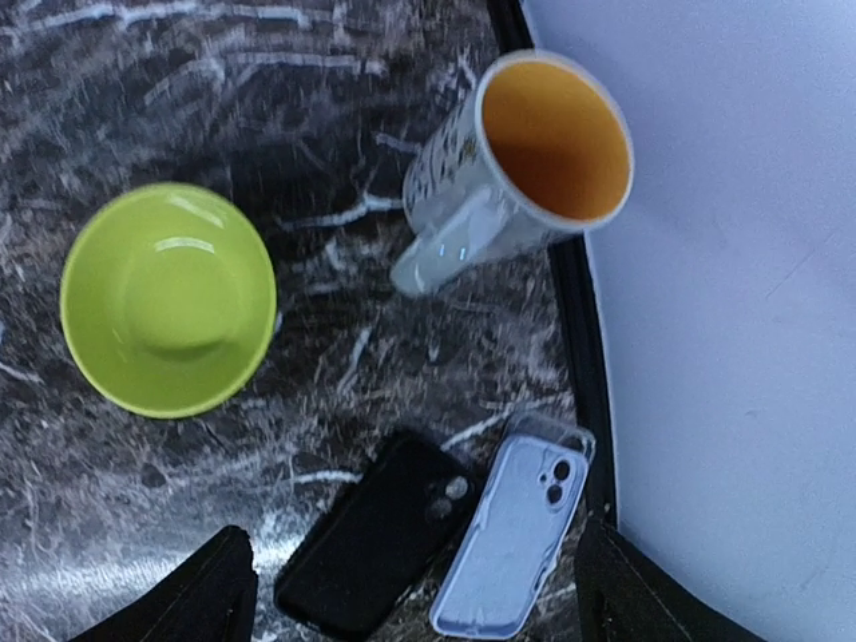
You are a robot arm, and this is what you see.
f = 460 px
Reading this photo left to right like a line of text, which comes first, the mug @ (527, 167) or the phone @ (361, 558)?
the phone
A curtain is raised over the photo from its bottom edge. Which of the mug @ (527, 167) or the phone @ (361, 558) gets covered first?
the phone
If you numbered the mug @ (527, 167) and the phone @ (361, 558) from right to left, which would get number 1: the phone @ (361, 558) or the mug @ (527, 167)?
the mug
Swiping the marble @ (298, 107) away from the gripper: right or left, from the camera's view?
left
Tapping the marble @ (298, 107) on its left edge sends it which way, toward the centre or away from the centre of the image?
toward the centre
